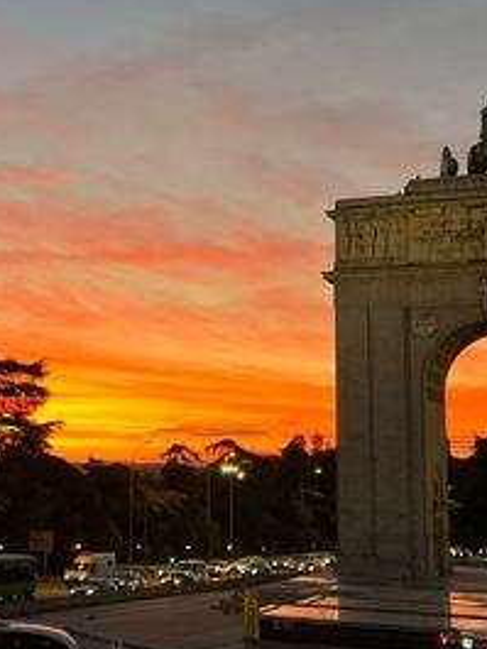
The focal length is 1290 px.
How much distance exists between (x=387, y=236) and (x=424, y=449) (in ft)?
37.9

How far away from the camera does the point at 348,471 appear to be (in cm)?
6945

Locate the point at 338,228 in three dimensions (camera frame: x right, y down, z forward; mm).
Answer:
(5267, -5299, 71779)

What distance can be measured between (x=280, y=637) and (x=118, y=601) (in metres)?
18.9

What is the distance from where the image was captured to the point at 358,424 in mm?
69816

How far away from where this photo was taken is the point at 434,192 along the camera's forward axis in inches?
2732

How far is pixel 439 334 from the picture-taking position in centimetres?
6902

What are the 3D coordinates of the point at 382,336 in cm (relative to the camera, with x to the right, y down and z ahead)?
(747, 64, 7001)

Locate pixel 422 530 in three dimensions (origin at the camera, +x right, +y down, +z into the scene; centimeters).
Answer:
(923, 1064, 6813)

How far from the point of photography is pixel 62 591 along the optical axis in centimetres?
7725

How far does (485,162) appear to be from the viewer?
7054 cm

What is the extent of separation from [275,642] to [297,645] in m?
0.89

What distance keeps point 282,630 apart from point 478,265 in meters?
26.3

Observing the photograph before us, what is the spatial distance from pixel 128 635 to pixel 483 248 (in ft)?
95.9

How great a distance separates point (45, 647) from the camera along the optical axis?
79.2 ft

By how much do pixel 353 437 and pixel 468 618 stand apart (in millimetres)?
20495

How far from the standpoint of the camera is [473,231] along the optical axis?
226 feet

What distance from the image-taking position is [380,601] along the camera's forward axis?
192ft
